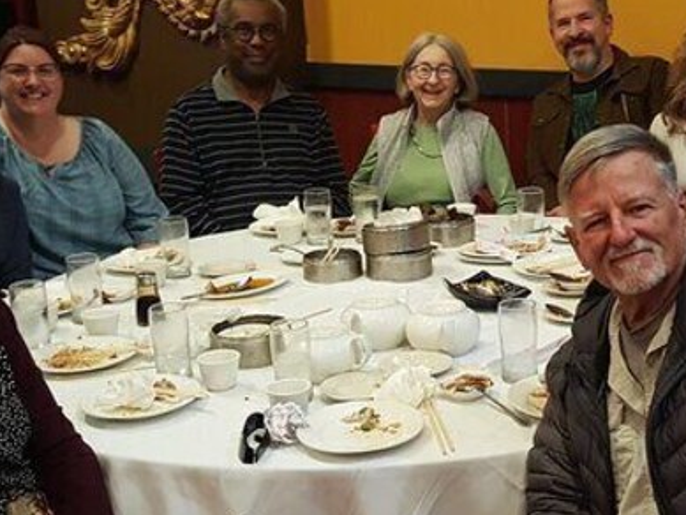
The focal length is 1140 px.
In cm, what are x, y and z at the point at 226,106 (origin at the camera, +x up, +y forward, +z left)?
(48, 367, 37)

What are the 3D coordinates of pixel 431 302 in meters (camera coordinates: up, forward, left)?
(-0.09, 2.22, -0.17)

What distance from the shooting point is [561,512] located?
1655mm

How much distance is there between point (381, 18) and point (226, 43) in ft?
3.62

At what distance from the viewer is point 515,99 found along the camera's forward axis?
14.0 feet

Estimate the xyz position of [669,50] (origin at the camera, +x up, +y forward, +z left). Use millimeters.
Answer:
(720, 3896, -1134)

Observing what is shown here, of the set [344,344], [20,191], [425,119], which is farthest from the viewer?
[425,119]

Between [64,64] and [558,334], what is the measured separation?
3.59m

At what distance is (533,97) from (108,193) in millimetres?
1720

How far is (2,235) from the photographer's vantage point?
2871 millimetres

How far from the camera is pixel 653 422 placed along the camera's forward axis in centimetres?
156

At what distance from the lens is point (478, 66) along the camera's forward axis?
14.3ft

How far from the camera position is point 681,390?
60.9 inches

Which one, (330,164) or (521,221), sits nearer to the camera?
(521,221)

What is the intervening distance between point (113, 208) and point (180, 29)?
1641 mm

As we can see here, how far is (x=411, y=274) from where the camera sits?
8.26 feet

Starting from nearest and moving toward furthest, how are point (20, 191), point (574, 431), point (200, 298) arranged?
point (574, 431), point (200, 298), point (20, 191)

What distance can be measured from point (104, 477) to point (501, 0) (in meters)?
2.91

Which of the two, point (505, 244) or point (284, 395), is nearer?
point (284, 395)

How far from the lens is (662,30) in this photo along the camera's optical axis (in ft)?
12.8

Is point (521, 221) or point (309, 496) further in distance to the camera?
point (521, 221)

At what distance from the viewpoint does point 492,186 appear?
11.7ft

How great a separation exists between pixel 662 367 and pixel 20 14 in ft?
15.5
